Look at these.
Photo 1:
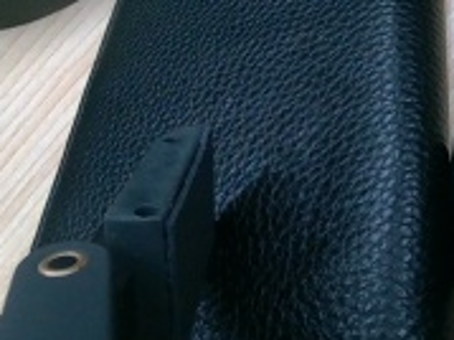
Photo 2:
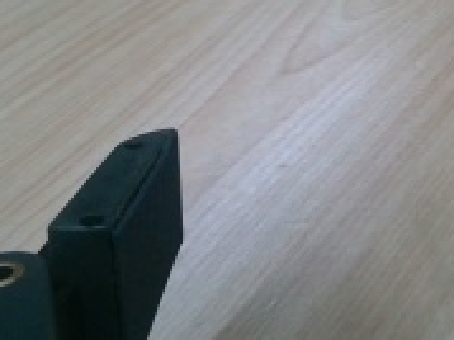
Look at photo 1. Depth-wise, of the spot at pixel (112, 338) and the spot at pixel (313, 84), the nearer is the spot at pixel (112, 338).
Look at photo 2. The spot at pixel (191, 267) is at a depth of 133mm.
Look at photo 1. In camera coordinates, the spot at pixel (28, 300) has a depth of 63mm.
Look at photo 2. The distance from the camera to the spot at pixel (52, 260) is 73mm.
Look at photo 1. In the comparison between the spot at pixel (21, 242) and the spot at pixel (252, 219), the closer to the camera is the spot at pixel (252, 219).
